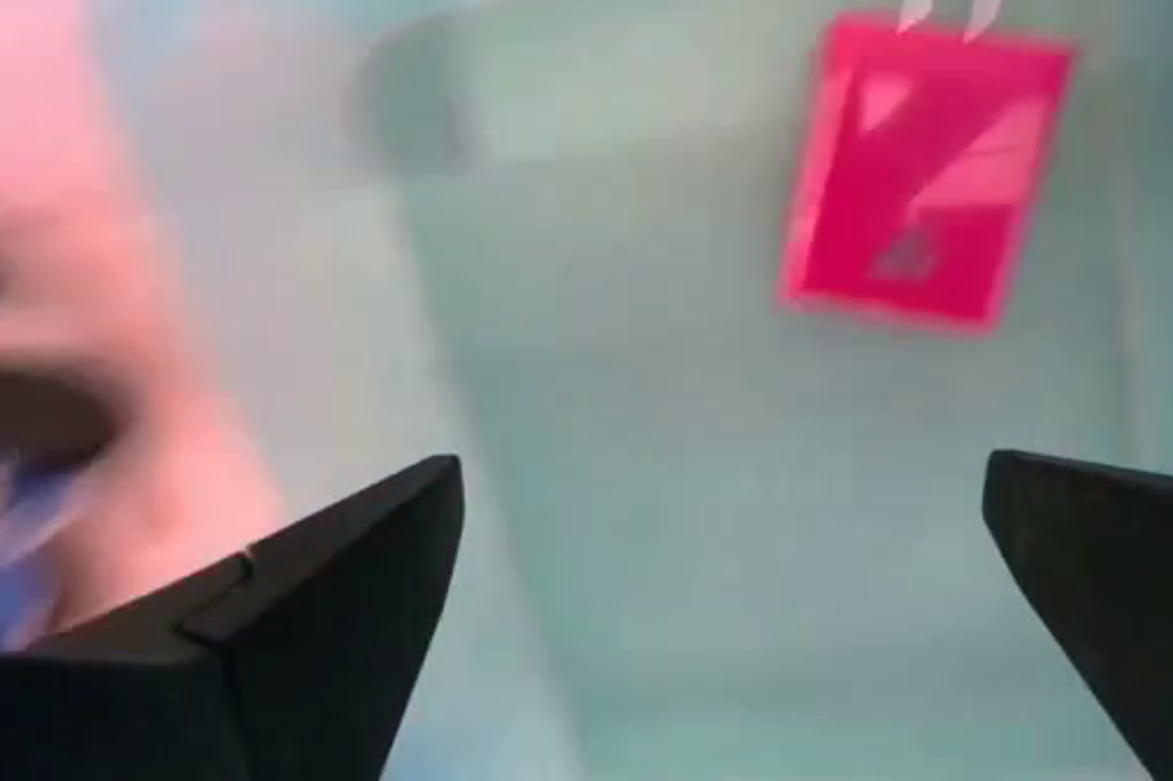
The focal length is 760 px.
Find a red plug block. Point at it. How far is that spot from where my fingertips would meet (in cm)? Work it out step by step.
Where the fingertips would meet: pixel (736, 488), depth ≈ 10.9 cm
Red plug block: pixel (923, 166), depth ≈ 14.4 cm
Forward = object depth - fingertip depth = 14.4 - 10.9 = 3.5 cm
Right of the fingertips ≈ 3.9 cm
Down from the fingertips ≈ -5.5 cm
Total distance = sqrt(forward^2 + right^2 + down^2) = sqrt(3.5^2 + 3.9^2 + (-5.5)^2) = 7.6 cm
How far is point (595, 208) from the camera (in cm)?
18.2
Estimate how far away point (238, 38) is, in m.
0.18
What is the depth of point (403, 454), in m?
0.21
